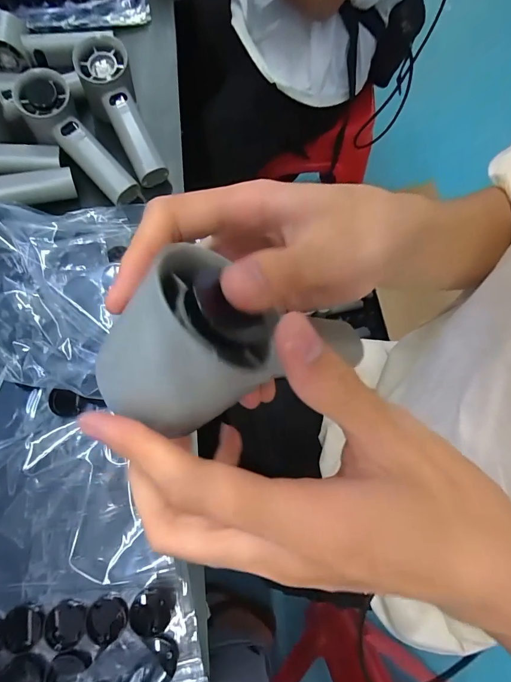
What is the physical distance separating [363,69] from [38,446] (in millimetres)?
803

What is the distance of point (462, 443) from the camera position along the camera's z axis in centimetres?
22.8

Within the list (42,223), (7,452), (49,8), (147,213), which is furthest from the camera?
(49,8)

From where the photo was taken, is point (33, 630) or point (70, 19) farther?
point (70, 19)

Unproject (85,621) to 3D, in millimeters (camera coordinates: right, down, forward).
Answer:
(-128, 210, 223)

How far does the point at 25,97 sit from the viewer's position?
0.350 meters

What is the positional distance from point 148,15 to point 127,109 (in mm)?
207

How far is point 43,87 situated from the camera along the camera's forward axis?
0.353 meters

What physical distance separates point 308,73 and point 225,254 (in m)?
0.628

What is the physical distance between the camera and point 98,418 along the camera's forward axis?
110 mm

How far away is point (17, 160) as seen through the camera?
1.186 ft

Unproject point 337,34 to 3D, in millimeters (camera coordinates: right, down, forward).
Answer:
(117, -469, 603)

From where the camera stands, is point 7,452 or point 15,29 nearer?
point 7,452

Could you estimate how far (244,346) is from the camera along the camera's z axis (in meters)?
0.122

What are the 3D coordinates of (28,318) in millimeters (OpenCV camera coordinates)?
(-214, -19, 296)

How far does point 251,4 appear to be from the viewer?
2.096ft

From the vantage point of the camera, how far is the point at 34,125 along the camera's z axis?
355mm

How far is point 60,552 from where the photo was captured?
0.787 feet

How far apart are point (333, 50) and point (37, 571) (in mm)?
797

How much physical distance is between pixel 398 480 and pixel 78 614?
265 millimetres

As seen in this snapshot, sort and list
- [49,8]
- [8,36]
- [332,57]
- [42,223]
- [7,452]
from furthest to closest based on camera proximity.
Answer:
[332,57] → [49,8] → [8,36] → [42,223] → [7,452]

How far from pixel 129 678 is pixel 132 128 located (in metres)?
0.499
